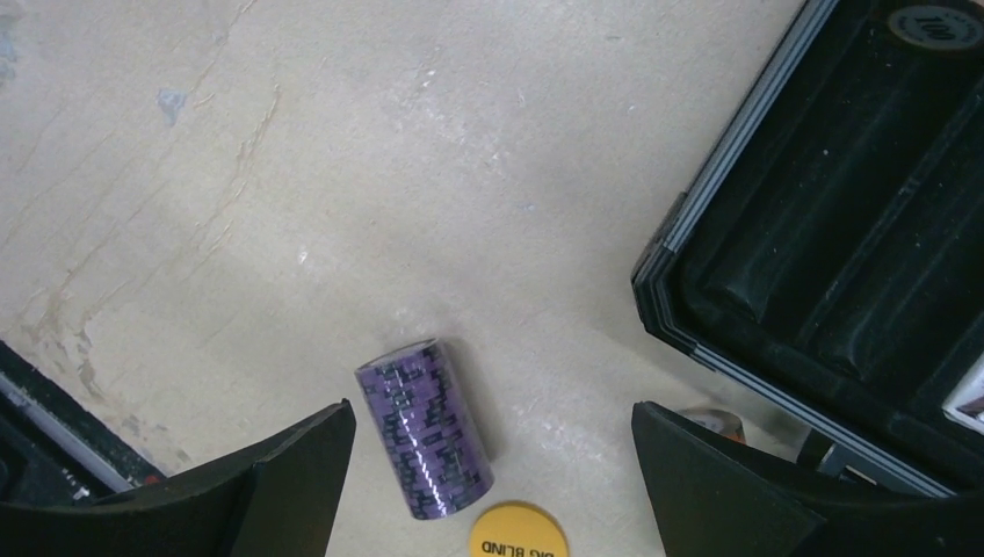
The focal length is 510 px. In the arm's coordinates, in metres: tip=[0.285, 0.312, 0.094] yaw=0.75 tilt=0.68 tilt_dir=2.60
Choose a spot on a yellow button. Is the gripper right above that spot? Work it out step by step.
Yellow button: pixel (514, 533)
Spot straight below the gripper: (533, 349)
Offset right in the picture ≈ -0.010 m
Offset up in the picture ≈ -0.089 m
Picture right, in the arm's axes = (cos(yaw), sin(yaw)) = (cos(0.75), sin(0.75)) = (0.732, 0.682)
Picture up, in the arm's axes = (-sin(yaw), cos(yaw)) = (-0.682, 0.732)
Move = offset right × picture right + offset up × picture up = -0.010 × (0.732, 0.682) + (-0.089) × (-0.682, 0.732) = (0.053, -0.072) m
Target = tip + move = (0.285, 0.312) + (0.053, -0.072) = (0.338, 0.240) m
Distance to move = √(0.053² + (-0.072)²) = 0.089 m
Lined up (within 0.02 m)? 0.089 ≥ 0.02, so no
